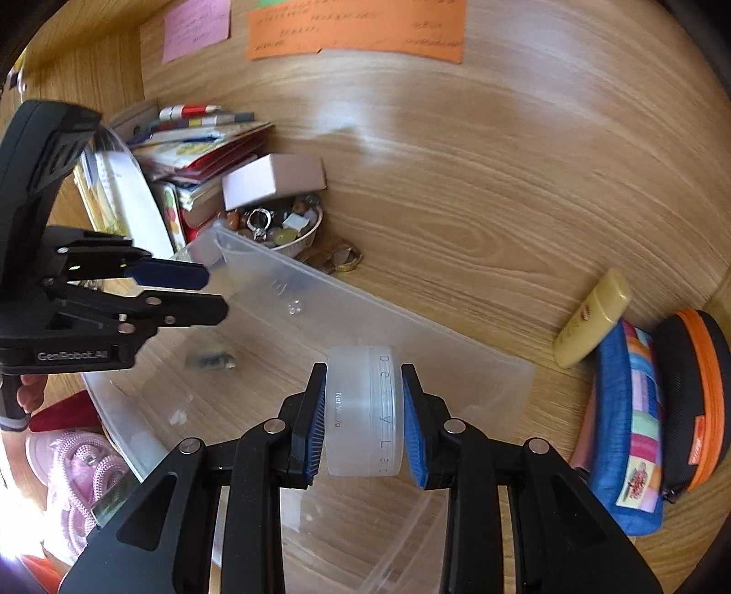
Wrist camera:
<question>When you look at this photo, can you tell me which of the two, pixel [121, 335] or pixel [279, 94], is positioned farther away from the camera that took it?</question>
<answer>Pixel [279, 94].</answer>
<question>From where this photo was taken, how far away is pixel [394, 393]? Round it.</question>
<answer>10 cm.</answer>
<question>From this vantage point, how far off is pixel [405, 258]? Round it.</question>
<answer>28 cm.</answer>
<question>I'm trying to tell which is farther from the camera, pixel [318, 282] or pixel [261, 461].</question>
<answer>Pixel [318, 282].</answer>
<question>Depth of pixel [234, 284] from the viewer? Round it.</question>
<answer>27 cm.</answer>
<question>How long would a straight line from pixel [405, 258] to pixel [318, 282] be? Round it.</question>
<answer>13 cm.</answer>
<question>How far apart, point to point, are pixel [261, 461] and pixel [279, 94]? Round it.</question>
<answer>29 cm.</answer>
